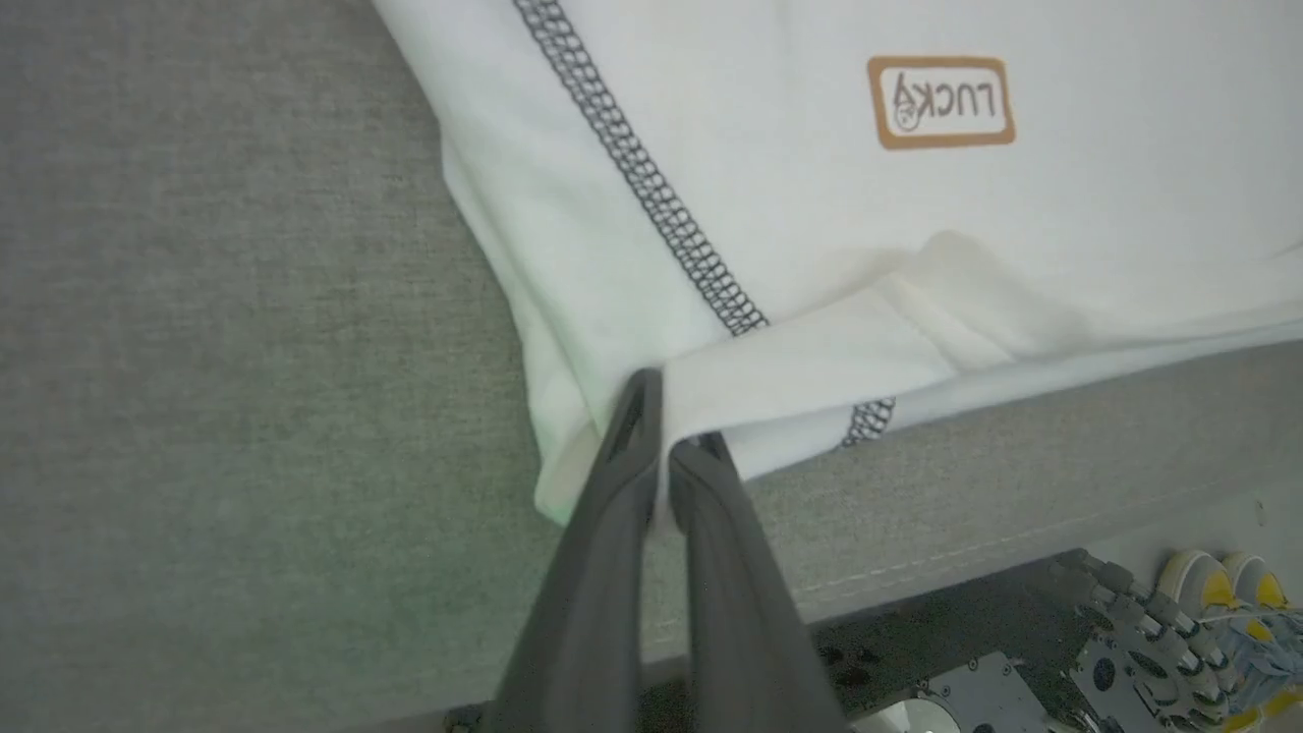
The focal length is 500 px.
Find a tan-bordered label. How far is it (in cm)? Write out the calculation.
Location: (941, 101)
Endpoints: (940, 57), (943, 147)
Apparent size = sqrt((943 - 940)^2 + (147 - 57)^2) = 90 px
Actual size: about 2.4 cm
Depth = focal length * actual size / apparent size = 500 * 2.4 / 90 = 13.3 cm
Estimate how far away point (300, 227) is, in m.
0.089
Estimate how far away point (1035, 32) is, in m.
0.137
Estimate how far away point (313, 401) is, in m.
0.092
